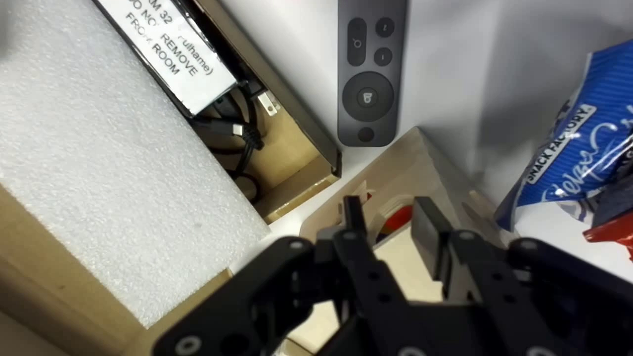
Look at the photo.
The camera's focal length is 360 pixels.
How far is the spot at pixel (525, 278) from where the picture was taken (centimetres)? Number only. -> 11.6
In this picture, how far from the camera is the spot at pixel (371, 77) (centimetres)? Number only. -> 26.8
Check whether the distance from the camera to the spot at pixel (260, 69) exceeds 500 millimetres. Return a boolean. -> False
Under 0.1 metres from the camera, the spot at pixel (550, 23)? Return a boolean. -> False
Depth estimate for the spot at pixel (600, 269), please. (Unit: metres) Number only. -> 0.108
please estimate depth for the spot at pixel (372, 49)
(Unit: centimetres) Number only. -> 25.9
